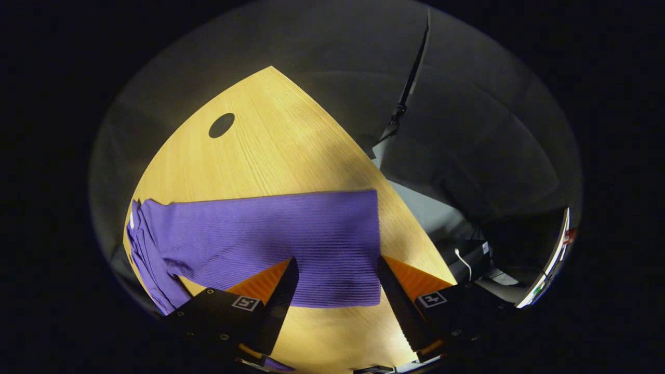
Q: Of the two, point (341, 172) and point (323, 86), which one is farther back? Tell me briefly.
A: Point (323, 86) sits farther back.
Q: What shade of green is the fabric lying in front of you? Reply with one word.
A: Purple
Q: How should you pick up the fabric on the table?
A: Pinch it gently at an edge and lift slowly so it doesn't bunch up or snag.
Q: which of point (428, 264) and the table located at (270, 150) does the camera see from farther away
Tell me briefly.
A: The table located at (270, 150) lies farther out.
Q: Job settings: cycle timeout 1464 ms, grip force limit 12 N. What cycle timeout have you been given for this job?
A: The cycle timeout is 1464 ms.
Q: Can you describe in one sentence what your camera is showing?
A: A ribbed purple piece of fabric lies on a light wooden tabletop, with my two gripper fingers reaching in from the bottom and a dark area around the table.
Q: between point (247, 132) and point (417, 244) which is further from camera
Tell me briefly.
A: That would be point (247, 132).
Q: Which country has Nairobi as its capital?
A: Nairobi is the capital of Kenya.
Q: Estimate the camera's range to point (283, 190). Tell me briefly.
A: It's roughly 0.167 m from the lens.
